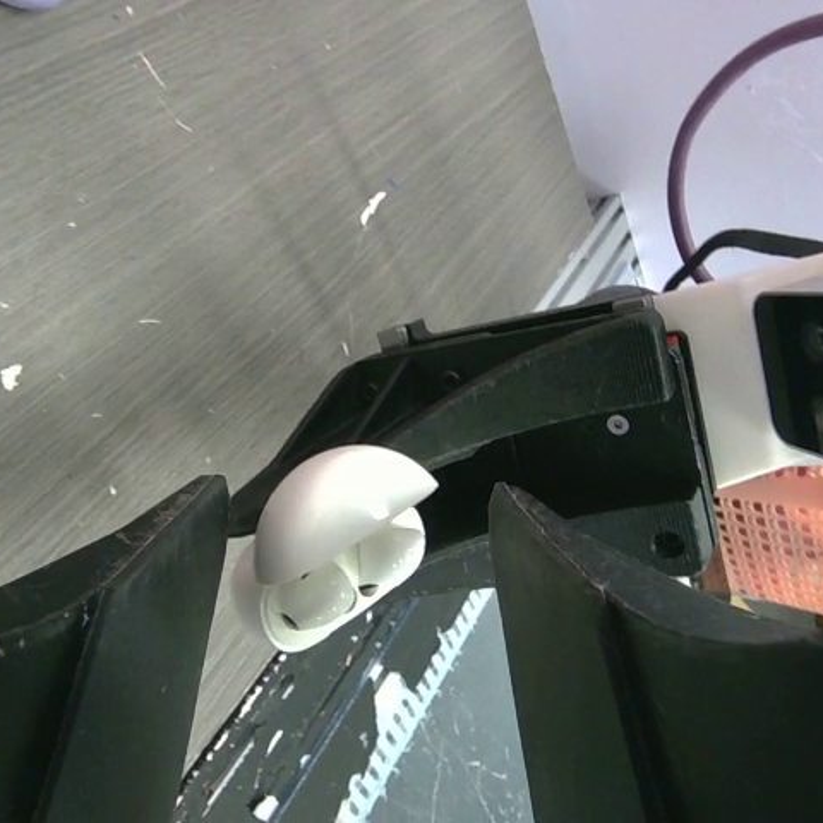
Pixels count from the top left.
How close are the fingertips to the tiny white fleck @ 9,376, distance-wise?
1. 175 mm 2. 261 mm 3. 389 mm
1. 175 mm
